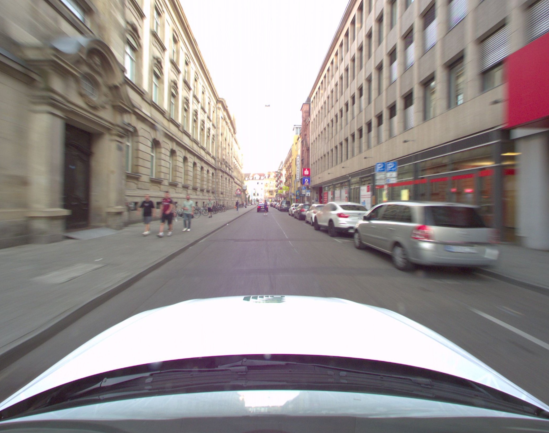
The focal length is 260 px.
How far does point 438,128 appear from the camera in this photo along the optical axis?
11.7 meters

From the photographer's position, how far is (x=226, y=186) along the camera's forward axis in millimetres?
45412

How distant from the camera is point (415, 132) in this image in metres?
13.4

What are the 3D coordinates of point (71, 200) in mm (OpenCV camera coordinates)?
(-7728, -611, 9303)

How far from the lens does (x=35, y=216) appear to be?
701 centimetres

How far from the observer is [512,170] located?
9.08 m

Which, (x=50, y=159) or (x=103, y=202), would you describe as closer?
(x=50, y=159)

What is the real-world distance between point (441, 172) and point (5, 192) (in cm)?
1730

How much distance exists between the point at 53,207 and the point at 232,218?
54.1 feet

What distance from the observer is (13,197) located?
659 cm

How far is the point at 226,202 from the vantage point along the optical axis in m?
44.2

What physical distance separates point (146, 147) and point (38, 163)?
9253 millimetres

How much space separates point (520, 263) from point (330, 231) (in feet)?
20.9

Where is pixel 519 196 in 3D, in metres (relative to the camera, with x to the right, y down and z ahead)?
(7.69, -0.65, 8.50)

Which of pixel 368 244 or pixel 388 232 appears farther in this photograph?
pixel 368 244

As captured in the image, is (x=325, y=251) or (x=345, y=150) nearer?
(x=325, y=251)

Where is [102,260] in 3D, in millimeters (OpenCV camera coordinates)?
(-4336, 1076, 6271)

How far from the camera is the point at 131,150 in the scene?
47.7ft

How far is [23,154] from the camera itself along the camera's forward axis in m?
6.83

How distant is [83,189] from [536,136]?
618 inches

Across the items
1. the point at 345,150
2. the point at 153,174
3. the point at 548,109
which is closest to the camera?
the point at 548,109

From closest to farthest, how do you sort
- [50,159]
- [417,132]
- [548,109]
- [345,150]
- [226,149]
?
[548,109]
[50,159]
[417,132]
[345,150]
[226,149]

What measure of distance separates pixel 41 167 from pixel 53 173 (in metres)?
0.32
